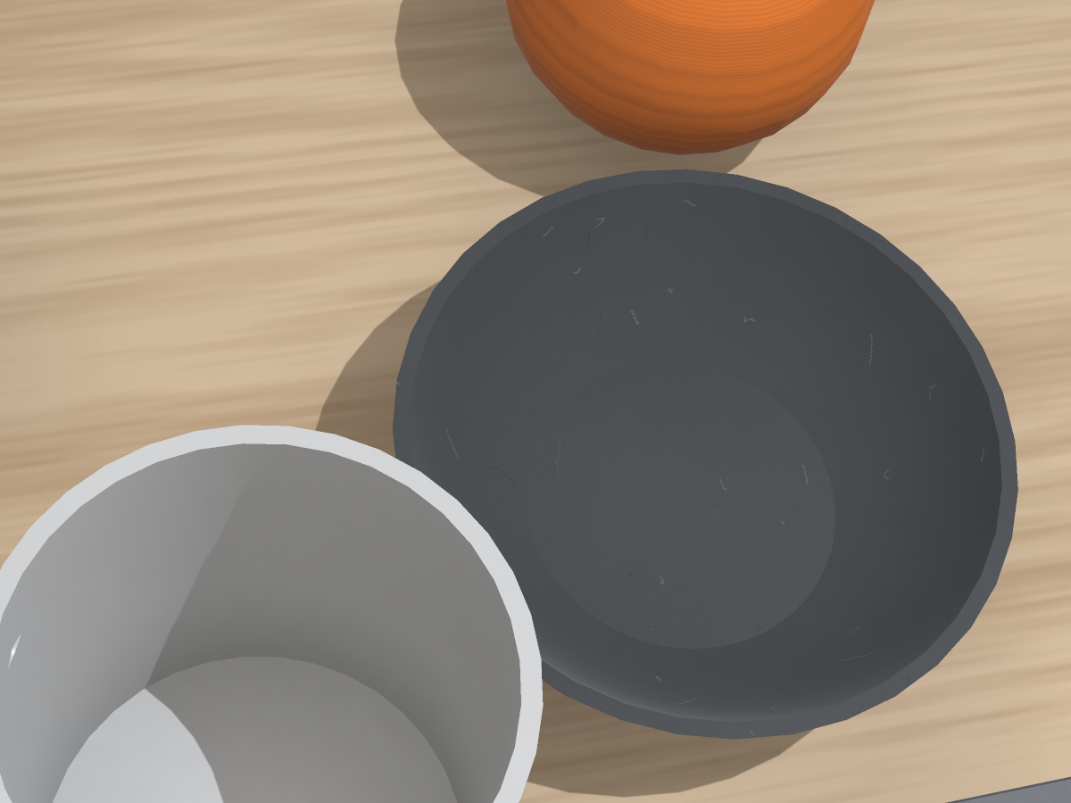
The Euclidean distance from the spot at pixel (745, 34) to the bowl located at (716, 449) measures 79 mm.
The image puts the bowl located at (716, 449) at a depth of 413 mm.
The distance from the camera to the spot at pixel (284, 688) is 380 mm.
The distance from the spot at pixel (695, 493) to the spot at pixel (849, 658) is 46 mm.
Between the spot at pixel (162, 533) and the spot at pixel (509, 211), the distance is 136 mm.
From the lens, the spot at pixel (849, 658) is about 382 mm away.
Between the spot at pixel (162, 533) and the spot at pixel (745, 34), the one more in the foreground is the spot at pixel (162, 533).
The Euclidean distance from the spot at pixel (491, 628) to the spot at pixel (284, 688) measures 81 mm.
